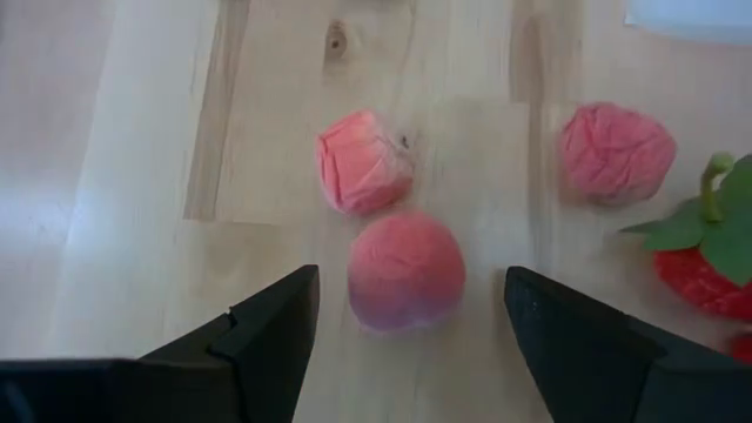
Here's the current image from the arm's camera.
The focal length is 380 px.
**Question:** Seen from the camera, does reaching the strawberry near column 705, row 259 from its left put the hand between the pink berry and the strawberry near column 705, row 259?
**Answer:** yes

**Question:** If the robot was trying to centre the strawberry near column 705, row 259, did its aim overshoot to the left?
**Answer:** yes

